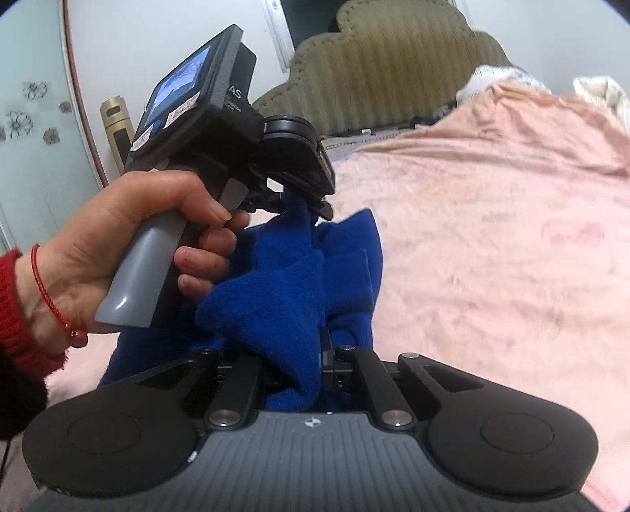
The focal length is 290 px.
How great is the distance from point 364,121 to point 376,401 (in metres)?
1.540

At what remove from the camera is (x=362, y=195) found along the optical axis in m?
0.406

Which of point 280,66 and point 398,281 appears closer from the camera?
point 398,281

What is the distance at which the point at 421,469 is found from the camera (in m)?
0.041

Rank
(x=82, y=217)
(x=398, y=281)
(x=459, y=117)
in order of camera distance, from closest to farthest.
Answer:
(x=82, y=217), (x=398, y=281), (x=459, y=117)

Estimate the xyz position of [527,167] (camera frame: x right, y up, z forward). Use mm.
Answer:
(320, 145, 337)

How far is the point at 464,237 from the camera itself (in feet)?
0.805

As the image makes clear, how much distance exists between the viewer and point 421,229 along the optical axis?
281mm

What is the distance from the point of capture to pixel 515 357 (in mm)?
128

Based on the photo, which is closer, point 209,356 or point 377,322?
point 209,356

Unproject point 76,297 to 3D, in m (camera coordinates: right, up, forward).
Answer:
(-0.121, -0.017, 0.114)

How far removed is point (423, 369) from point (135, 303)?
0.130m

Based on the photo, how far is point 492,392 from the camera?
60 mm

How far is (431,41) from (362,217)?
5.292 ft

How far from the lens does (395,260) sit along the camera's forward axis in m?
0.249

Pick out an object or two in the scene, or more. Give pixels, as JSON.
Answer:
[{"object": "blue garment", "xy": [284, 300]}]

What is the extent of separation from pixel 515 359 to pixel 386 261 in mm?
144

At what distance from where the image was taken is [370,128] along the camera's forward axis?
139.7 cm
